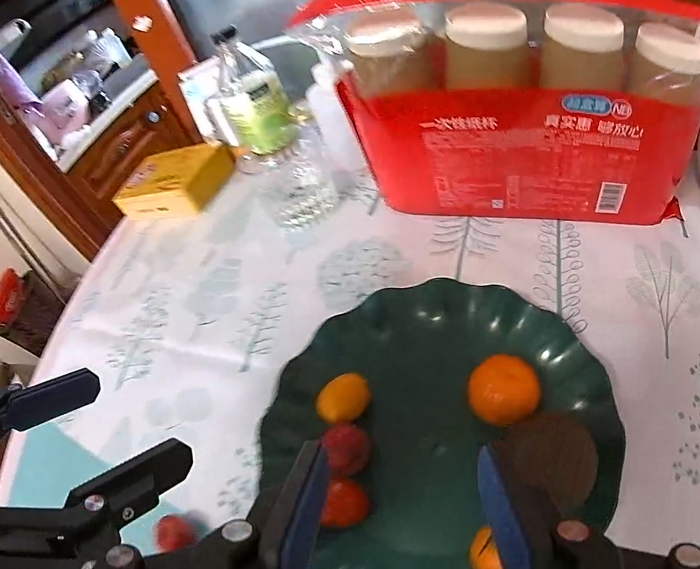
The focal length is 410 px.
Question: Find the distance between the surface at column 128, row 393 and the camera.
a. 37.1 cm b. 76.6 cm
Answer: a

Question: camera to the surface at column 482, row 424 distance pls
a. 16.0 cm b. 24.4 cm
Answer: b

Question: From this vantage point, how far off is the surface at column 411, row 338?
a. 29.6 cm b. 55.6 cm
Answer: a

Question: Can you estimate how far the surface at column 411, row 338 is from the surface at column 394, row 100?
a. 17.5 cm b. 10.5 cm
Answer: a

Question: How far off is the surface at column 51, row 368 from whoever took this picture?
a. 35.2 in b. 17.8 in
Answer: b

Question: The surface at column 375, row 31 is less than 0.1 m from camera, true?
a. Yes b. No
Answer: b

